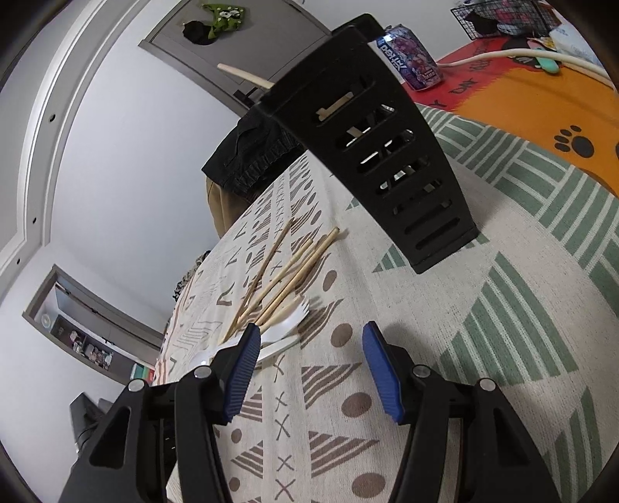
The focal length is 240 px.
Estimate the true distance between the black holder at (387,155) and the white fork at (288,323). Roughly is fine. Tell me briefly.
About 145mm, straight-line.
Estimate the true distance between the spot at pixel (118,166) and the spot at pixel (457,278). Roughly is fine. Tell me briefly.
About 2181mm, straight-line.
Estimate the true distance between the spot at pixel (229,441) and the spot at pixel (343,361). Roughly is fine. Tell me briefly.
About 137mm, straight-line.
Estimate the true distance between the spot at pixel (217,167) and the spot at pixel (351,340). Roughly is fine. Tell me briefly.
About 607mm, straight-line.
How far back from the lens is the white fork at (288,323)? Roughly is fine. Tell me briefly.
It's 187mm away.
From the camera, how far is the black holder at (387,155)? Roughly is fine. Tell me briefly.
It's 85mm away.
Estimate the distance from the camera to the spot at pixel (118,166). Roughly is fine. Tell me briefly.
I'd estimate 1327mm.
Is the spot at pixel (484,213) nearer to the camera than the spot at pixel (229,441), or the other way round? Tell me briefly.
That's the spot at pixel (484,213).
